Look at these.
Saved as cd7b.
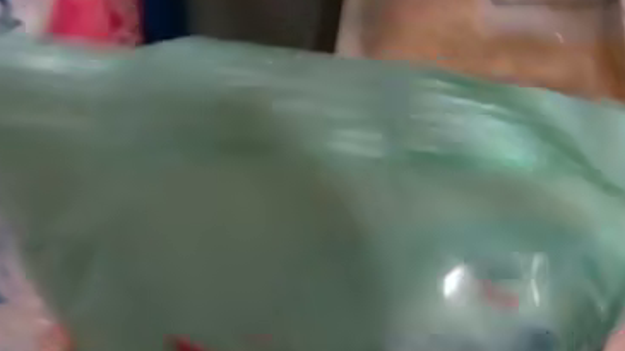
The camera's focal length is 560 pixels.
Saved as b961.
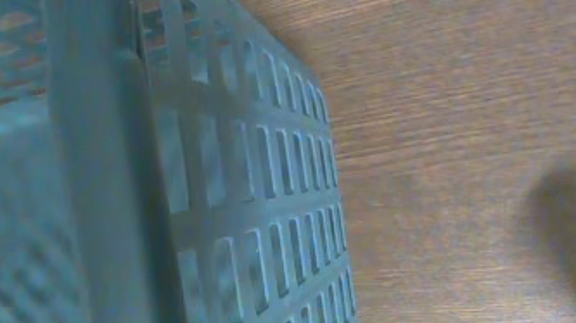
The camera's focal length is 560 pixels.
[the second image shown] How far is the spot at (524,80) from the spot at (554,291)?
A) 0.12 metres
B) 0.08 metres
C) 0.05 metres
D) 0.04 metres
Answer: A
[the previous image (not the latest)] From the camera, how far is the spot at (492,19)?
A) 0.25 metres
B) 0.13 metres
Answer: B
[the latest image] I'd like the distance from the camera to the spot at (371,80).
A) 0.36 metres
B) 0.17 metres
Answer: A
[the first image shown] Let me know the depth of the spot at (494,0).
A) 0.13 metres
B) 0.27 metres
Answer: A
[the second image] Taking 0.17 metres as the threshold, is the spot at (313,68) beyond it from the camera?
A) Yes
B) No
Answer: A
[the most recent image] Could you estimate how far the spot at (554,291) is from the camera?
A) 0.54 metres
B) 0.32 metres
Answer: B
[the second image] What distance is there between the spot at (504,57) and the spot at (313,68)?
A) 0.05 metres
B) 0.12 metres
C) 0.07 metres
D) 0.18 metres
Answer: B
